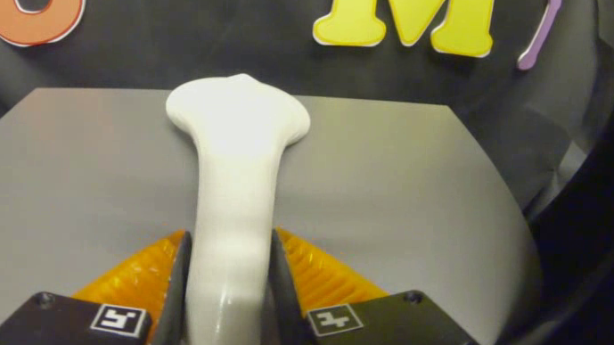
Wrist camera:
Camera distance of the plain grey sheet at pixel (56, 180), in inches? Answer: It's about 5.5 in away.
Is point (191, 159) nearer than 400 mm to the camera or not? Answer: yes
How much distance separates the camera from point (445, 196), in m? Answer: It's roughly 0.202 m from the lens.
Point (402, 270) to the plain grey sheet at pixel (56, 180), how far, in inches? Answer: The distance is about 9.1 in.
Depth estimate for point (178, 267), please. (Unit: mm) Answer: 112 mm from the camera.
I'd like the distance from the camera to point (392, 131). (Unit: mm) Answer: Its depth is about 253 mm.
